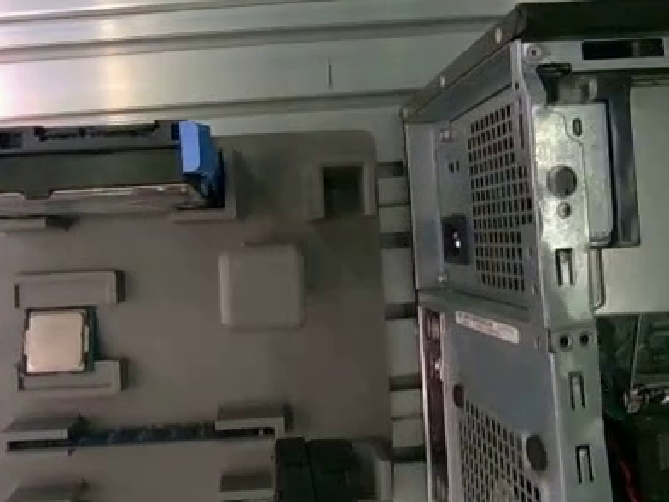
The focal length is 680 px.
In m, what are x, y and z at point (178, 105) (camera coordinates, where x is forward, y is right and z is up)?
(0.368, -0.087, 0.081)

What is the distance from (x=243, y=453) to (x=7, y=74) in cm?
24.6

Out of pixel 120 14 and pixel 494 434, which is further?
pixel 120 14

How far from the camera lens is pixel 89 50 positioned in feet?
1.19

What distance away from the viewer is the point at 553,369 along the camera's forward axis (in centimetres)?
21.5

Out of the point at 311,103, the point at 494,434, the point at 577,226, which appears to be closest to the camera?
the point at 577,226

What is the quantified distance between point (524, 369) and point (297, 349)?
16.0 cm

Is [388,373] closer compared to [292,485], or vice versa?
[292,485]

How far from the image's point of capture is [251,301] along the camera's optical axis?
0.756ft

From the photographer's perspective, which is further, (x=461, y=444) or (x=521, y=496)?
(x=461, y=444)

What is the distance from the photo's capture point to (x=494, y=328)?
10.29 inches

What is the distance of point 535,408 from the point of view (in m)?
0.23

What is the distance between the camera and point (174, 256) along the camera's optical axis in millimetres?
361

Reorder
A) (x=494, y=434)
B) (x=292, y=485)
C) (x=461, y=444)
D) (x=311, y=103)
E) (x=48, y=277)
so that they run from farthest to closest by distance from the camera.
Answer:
1. (x=311, y=103)
2. (x=48, y=277)
3. (x=461, y=444)
4. (x=494, y=434)
5. (x=292, y=485)

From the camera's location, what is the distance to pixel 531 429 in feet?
0.77

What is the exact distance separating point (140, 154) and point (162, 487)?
0.22 m

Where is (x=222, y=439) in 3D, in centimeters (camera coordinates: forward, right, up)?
(34.7, -5.7, -9.6)

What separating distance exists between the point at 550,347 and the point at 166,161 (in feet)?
0.44

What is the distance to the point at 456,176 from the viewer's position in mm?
343

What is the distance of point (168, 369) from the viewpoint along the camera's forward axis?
361 mm

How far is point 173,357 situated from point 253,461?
0.07m

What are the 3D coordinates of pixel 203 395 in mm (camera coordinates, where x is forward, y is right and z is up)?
(365, -71, -78)

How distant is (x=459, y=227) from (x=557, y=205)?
12.1cm
